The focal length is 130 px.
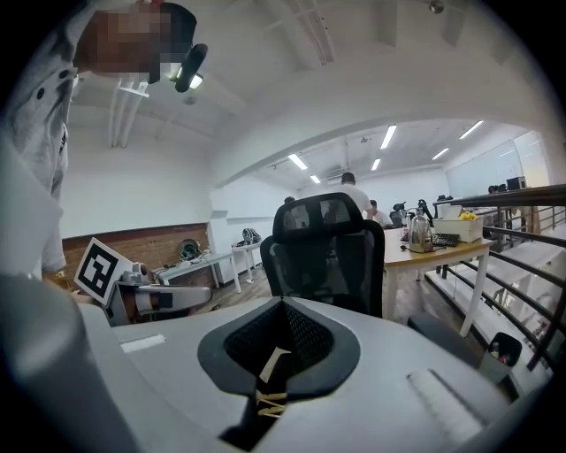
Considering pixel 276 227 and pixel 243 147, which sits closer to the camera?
pixel 276 227

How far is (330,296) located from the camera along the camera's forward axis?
488 millimetres

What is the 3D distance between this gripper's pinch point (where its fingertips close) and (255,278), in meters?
3.088

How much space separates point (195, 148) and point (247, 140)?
1376mm

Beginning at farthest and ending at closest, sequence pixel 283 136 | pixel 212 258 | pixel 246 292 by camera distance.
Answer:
1. pixel 246 292
2. pixel 212 258
3. pixel 283 136

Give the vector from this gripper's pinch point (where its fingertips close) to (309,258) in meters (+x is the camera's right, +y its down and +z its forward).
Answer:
(0.109, 0.057, 0.422)

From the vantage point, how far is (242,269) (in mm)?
3308

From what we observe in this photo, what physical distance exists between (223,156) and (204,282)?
261.2 centimetres

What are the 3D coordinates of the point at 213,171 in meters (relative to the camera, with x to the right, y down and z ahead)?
(-1.503, -1.294, 2.537)

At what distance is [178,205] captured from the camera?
2056mm

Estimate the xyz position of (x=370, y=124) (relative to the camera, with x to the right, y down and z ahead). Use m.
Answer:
(1.123, -1.395, 1.280)

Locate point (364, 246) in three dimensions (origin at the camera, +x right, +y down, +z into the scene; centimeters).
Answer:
(31.5, 5.8, 47.2)

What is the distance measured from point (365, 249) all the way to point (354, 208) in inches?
6.52

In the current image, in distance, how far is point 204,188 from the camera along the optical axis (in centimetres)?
255.6

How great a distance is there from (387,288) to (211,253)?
294.4 cm

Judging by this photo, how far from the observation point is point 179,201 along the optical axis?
2075mm

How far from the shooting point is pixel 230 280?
2.758 metres

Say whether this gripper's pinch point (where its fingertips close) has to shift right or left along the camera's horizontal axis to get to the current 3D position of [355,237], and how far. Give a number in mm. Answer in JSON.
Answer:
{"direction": "right", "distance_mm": 288}

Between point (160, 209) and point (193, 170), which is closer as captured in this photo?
point (160, 209)

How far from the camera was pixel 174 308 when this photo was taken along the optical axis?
13.1 cm

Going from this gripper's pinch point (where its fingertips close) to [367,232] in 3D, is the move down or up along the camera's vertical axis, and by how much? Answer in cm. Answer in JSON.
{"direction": "up", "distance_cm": 5.0}

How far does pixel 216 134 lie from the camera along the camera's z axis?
2.346m

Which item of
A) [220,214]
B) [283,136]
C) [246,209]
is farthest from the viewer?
[246,209]

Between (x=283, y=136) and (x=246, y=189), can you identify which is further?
(x=246, y=189)

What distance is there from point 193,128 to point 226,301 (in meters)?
3.259

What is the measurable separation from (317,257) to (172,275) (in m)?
1.774

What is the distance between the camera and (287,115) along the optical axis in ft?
5.447
